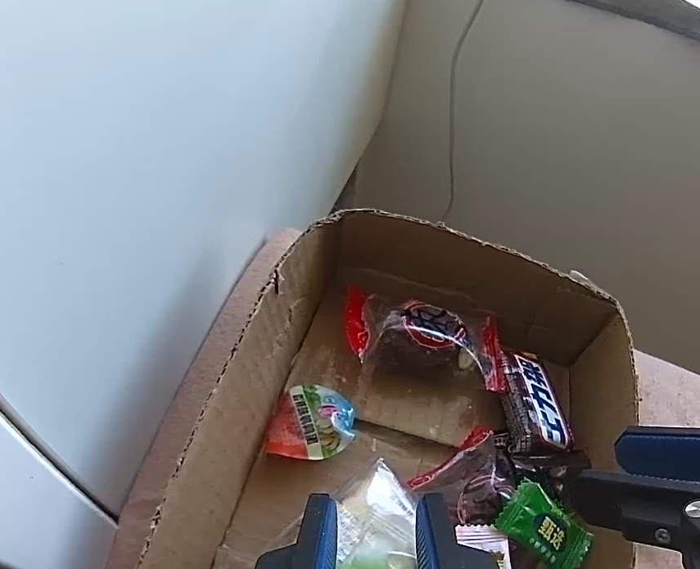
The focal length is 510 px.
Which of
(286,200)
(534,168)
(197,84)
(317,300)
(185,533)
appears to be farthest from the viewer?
(534,168)

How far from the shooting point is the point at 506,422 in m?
0.25

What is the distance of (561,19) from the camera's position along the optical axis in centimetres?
49.1

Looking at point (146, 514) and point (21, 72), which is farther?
point (146, 514)

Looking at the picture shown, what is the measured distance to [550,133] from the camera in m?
0.59

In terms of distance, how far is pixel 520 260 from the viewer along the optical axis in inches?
9.93

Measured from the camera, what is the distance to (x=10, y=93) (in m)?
0.10

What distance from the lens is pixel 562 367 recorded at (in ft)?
0.93

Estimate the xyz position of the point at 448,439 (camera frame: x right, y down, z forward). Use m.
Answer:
(0.049, 0.077, 0.239)

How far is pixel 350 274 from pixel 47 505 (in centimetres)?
20.3

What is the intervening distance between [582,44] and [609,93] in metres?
0.07

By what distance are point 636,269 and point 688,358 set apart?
242mm

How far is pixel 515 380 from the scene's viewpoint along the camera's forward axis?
23.9cm

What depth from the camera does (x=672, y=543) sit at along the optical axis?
9.5 cm

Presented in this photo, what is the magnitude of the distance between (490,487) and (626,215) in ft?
1.90

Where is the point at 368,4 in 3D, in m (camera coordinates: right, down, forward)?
(0.013, -0.254, 0.402)

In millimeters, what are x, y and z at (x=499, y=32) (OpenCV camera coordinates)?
(169, -308, 528)

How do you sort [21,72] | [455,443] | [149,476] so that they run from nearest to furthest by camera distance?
[21,72] → [149,476] → [455,443]

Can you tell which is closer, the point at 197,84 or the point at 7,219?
the point at 7,219

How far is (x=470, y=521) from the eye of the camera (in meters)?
0.19

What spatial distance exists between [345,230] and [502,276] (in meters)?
0.09

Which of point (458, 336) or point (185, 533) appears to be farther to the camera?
point (458, 336)

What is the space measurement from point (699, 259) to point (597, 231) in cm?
17.4
